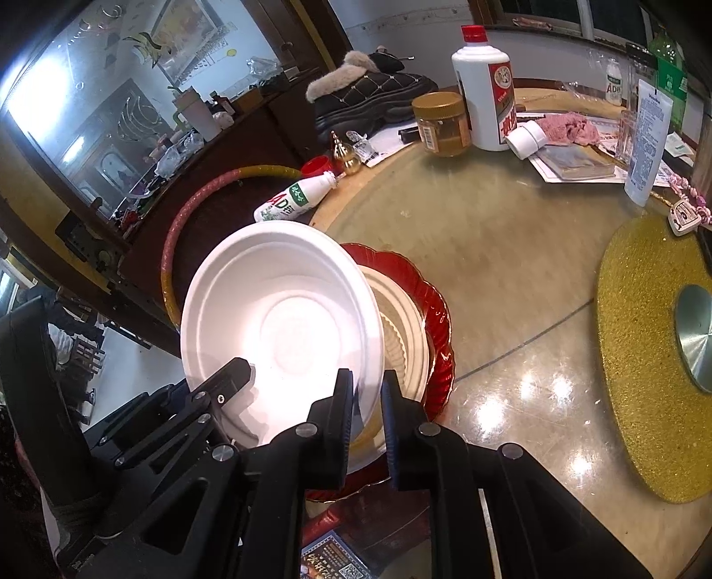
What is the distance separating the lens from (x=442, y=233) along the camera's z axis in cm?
30.5

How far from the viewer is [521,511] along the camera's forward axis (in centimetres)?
4.3

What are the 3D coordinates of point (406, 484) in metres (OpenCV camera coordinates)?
(0.013, 0.051, 0.066)

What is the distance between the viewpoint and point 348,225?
0.368 metres

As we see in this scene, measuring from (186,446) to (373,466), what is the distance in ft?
0.337

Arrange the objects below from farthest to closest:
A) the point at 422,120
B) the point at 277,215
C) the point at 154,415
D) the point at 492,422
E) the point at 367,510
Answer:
the point at 277,215 → the point at 422,120 → the point at 492,422 → the point at 367,510 → the point at 154,415

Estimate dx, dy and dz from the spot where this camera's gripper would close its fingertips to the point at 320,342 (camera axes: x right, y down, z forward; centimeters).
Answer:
(-2.8, -1.3, 4.2)

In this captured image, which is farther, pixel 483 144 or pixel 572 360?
pixel 483 144

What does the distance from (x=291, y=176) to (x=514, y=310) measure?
1044 mm

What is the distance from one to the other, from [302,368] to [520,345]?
0.187 metres

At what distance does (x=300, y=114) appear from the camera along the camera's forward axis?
1051 millimetres

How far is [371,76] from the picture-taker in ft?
1.257

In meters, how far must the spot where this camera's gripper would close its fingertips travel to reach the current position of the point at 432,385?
0.045

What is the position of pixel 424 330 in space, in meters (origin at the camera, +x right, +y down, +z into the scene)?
(0.037, 0.014, 0.161)

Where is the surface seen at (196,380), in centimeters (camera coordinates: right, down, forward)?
(-11.0, 4.9, 15.2)

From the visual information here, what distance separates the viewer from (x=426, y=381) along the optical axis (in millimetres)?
146

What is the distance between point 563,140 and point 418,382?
1.277ft

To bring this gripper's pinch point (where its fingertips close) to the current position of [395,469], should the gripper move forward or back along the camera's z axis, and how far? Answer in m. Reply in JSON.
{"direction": "back", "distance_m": 0.062}

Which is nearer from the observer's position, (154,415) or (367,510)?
(154,415)

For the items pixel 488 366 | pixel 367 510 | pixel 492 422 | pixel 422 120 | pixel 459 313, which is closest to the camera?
pixel 367 510

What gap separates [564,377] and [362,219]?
0.308 metres

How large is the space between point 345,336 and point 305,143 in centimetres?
129.8

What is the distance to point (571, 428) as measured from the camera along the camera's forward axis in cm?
16.4

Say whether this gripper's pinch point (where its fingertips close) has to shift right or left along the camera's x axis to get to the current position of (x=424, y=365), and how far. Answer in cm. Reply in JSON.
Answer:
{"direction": "right", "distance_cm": 3.4}

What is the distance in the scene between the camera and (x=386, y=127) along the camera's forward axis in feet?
1.527

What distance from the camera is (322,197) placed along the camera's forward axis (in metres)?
0.413

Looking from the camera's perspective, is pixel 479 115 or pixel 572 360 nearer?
pixel 572 360
